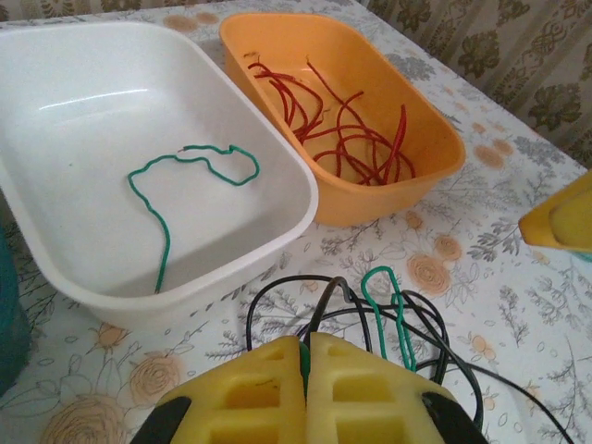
**between the surface at <337, 73> and the surface at <81, 202> which is further from camera**
surface at <337, 73>

**distance the surface at <545, 388> and the surface at <322, 207>
[mm] Digits only.**
215

**Is it more than 500 mm from the camera to the surface at <545, 388>? Answer yes or no.**
no

**Where along the depth axis is the surface at <322, 207>, counting from the camera (mm)? Digits only.**
275

**the surface at <511, 73> further from lens than the surface at <366, 208>
Answer yes or no.**
yes

**What's the distance to the surface at <515, 145> from the camera position (mm)? Digits only.**
467

